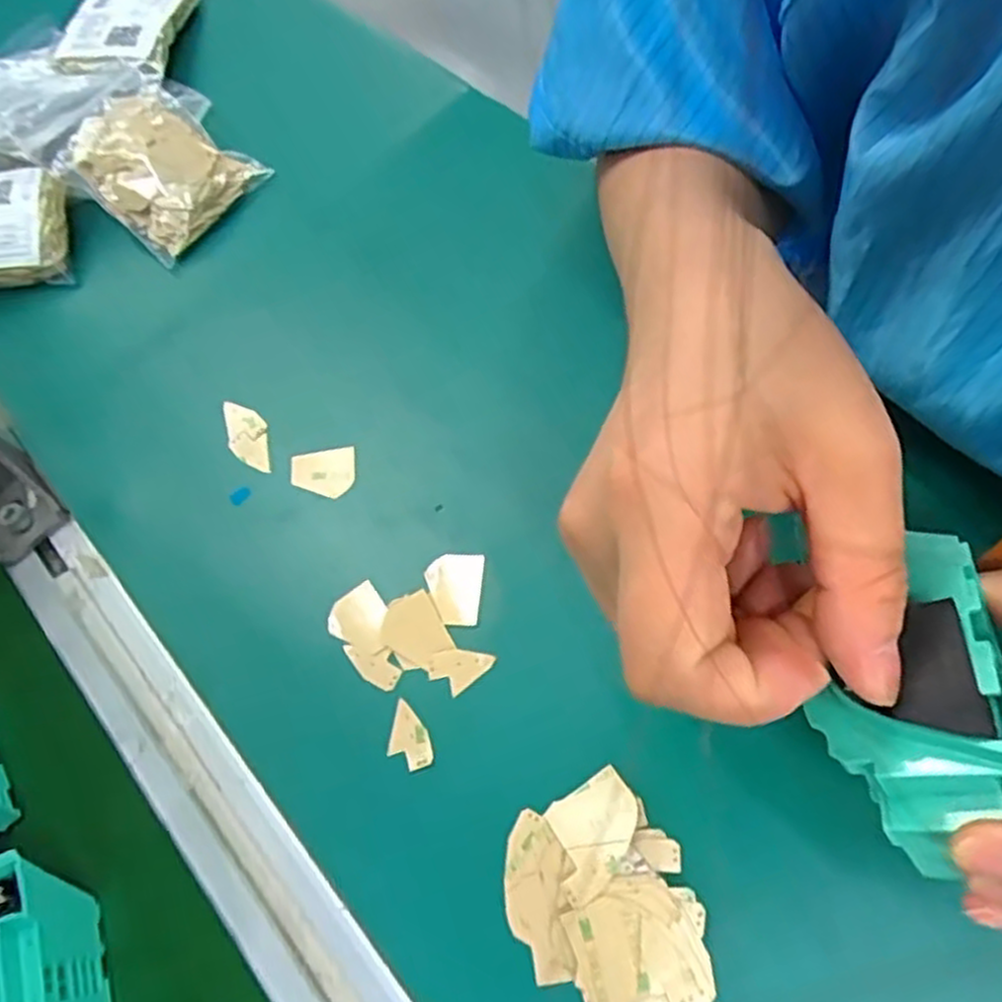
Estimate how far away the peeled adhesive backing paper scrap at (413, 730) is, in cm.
29.7
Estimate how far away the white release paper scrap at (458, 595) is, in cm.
31.7
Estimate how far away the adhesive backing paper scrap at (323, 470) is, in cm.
35.2
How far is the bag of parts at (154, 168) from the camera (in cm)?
42.9
